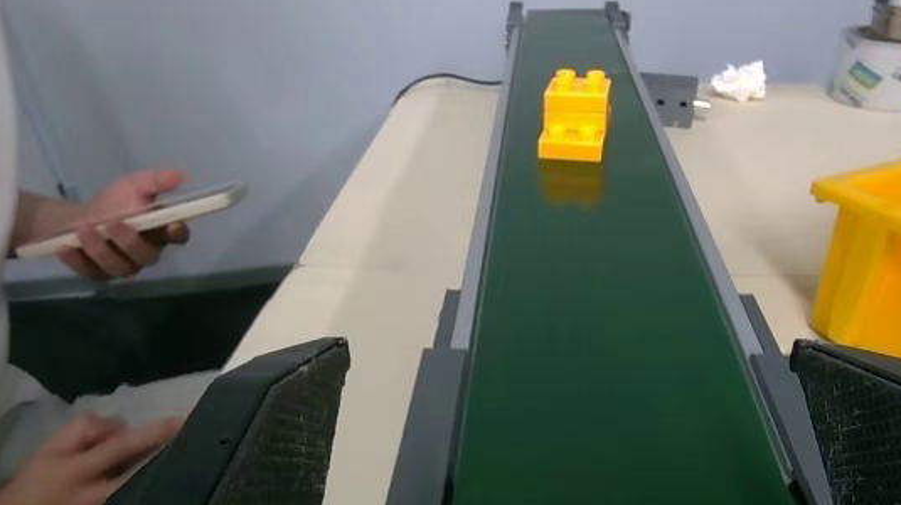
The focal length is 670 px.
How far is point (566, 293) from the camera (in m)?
0.22
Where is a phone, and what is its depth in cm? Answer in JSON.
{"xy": [170, 209], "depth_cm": 59.8}
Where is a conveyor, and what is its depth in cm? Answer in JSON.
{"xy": [623, 489], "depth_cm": 14.6}
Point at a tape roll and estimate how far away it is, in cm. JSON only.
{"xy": [890, 76], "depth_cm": 60.3}
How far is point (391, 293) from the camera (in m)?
0.36
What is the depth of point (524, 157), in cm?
32.1
